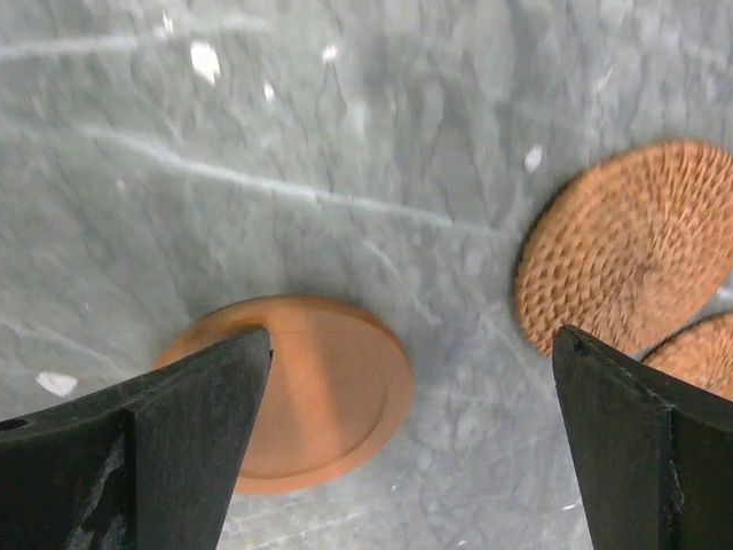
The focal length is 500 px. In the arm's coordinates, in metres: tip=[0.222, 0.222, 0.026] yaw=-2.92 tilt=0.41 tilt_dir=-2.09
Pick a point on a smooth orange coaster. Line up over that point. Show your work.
Smooth orange coaster: pixel (310, 390)
Going straight down, the gripper lands at: (391, 295)
Offset right in the image: about -0.031 m
Offset up in the image: about -0.024 m
Image right, in the arm's axes = (cos(yaw), sin(yaw)) = (cos(-2.92), sin(-2.92)) = (-0.976, -0.220)
Image up, in the arm's axes = (-sin(yaw), cos(yaw)) = (0.220, -0.976)
Move = offset right * image right + offset up * image up = -0.031 * (-0.976, -0.220) + (-0.024) * (0.220, -0.976) = (0.025, 0.030) m
Target = tip + move = (0.222, 0.222) + (0.025, 0.030) = (0.247, 0.252) m
Length of the move = sqrt(0.025^2 + 0.030^2) = 0.039 m
Lined up before the move (within 0.02 m)? 0.039 >= 0.02, so no
